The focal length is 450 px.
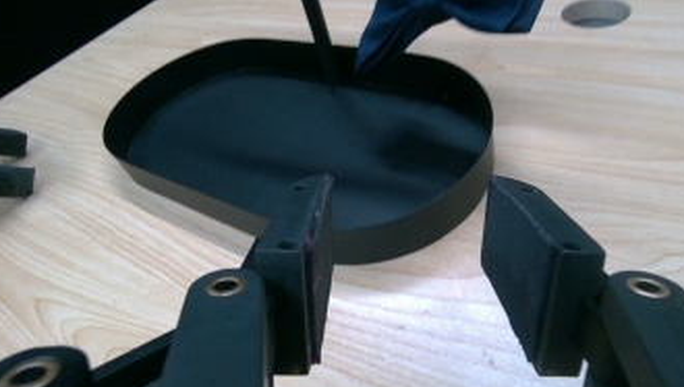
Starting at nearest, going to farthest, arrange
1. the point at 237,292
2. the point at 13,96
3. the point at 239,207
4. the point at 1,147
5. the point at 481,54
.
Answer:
the point at 237,292 < the point at 239,207 < the point at 481,54 < the point at 1,147 < the point at 13,96

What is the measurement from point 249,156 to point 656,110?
0.847 feet

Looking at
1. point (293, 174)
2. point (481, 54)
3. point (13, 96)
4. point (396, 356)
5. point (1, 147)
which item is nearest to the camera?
point (396, 356)

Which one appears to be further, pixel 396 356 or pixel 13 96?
pixel 13 96

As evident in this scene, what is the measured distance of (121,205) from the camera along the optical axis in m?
0.320

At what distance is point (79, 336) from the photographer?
0.248m

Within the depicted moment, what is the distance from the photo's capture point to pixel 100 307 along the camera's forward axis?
0.849ft

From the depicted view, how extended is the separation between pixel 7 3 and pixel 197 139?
2.602 ft

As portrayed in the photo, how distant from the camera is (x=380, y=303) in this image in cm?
21.4

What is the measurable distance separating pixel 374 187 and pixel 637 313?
8.20 inches

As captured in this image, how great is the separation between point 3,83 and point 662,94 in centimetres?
105.1

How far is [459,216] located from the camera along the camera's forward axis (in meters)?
0.226

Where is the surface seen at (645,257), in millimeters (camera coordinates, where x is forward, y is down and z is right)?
(193, 29, 137)

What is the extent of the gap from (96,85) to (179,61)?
0.138m

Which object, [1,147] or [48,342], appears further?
[1,147]

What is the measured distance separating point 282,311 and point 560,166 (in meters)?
0.214

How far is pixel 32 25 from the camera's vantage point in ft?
3.011

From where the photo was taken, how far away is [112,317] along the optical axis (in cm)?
25.2

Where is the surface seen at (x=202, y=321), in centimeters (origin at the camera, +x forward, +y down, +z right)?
(6.3, 1.8, -1.9)

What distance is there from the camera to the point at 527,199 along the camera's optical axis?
0.087 metres

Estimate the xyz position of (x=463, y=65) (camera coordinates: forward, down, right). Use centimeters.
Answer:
(33.5, -9.7, 9.2)

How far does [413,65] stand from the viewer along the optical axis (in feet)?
0.995

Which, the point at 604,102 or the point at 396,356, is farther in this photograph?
the point at 604,102
